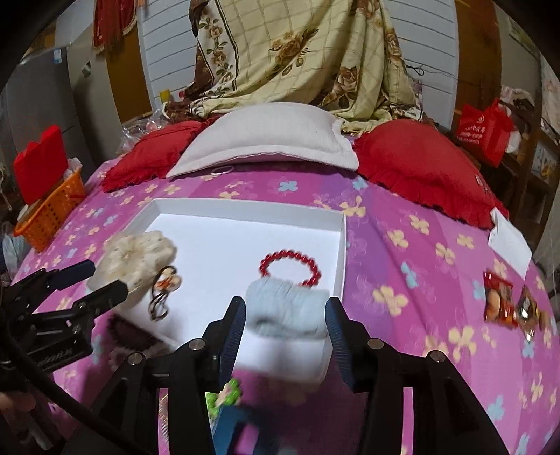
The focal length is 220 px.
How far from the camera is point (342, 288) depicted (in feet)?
0.639

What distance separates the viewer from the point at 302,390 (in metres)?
0.161

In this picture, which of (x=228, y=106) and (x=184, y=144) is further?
(x=228, y=106)

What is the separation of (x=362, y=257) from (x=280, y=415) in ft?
0.666

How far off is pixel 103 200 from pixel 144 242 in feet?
1.339

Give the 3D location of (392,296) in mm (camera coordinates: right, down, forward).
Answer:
(125, 54, 216)

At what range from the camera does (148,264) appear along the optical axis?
241 millimetres

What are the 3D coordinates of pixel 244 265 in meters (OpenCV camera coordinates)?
(-0.046, 0.021, 0.263)

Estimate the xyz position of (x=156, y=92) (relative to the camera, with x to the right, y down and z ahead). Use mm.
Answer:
(-755, -945, 881)

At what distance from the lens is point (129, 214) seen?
0.382 metres

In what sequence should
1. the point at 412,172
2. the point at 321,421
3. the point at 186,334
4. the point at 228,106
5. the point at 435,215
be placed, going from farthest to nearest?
the point at 228,106
the point at 412,172
the point at 435,215
the point at 186,334
the point at 321,421

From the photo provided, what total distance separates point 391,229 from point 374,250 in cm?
5.6

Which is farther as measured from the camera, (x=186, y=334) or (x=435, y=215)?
(x=435, y=215)

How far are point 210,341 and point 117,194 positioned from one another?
0.620m

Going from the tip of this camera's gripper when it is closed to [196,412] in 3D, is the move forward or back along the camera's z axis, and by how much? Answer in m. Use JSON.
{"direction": "back", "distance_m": 0.085}

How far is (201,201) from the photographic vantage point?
0.325 m

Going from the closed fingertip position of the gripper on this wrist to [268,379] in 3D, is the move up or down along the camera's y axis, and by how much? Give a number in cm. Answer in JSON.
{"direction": "down", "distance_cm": 8.2}

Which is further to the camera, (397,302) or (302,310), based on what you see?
(397,302)

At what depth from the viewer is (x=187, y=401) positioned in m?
0.048

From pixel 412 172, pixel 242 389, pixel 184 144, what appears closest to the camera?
pixel 242 389

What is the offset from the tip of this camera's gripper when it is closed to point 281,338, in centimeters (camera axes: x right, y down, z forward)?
(-0.1, 5.1, 6.8)

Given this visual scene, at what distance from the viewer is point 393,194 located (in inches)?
13.89

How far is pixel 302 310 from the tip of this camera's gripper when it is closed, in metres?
0.056

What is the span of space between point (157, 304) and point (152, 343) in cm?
5.0

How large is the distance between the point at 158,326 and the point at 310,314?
0.173 m

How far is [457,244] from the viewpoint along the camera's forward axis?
0.259 meters

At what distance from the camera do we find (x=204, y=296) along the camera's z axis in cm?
23.5
